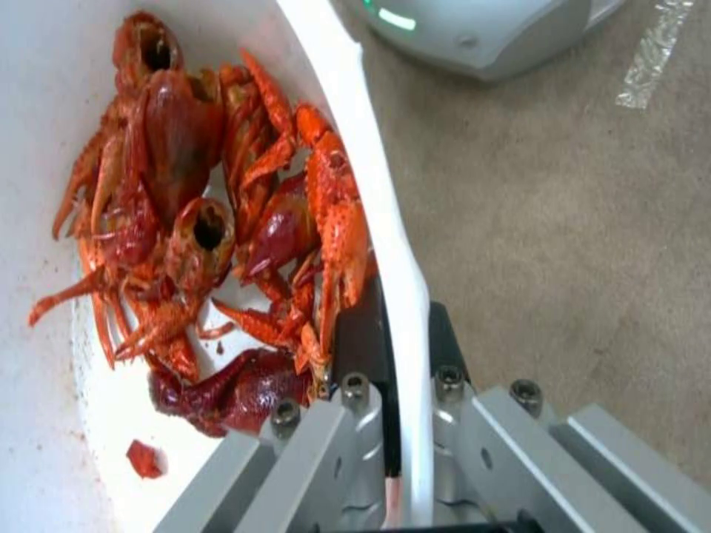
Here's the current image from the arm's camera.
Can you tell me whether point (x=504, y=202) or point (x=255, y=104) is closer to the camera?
point (x=255, y=104)
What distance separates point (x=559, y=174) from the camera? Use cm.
roughly 60.1 centimetres
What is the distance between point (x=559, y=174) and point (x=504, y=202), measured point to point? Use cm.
roughly 9.1 centimetres
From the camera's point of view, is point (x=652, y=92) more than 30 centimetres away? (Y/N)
Y
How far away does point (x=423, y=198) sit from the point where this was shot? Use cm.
roughly 69.1 centimetres
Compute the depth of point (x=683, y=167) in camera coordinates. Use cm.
roughly 53.8 centimetres
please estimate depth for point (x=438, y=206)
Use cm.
roughly 68.1 centimetres
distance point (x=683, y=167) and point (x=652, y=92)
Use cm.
roughly 9.5 centimetres
